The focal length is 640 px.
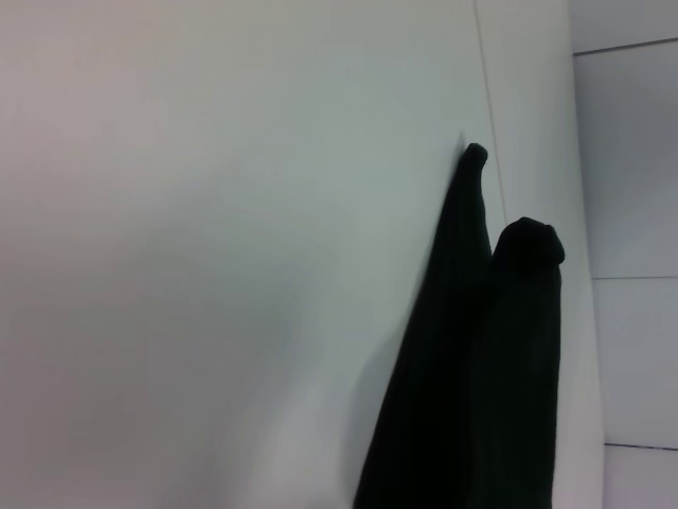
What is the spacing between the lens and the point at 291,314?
0.167 metres

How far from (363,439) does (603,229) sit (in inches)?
36.61

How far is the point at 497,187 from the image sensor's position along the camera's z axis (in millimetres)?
421

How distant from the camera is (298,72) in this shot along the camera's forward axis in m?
0.175

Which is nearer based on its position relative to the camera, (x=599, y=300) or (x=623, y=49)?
(x=623, y=49)

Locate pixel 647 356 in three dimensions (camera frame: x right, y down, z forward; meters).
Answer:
(0.555, 0.172, 1.146)

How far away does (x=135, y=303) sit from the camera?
0.375ft

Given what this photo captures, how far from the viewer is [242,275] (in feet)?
0.479

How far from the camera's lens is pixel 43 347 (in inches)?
3.80

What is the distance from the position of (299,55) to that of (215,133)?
0.163 feet

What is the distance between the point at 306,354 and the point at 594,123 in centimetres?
88.9

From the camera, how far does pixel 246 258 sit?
0.148 metres

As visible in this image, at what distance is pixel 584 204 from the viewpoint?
3.281ft

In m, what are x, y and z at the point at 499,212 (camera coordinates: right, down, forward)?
(0.110, -0.031, 0.426)

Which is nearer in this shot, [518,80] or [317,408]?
[317,408]

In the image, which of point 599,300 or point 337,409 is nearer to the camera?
point 337,409

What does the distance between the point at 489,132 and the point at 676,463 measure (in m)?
1.081
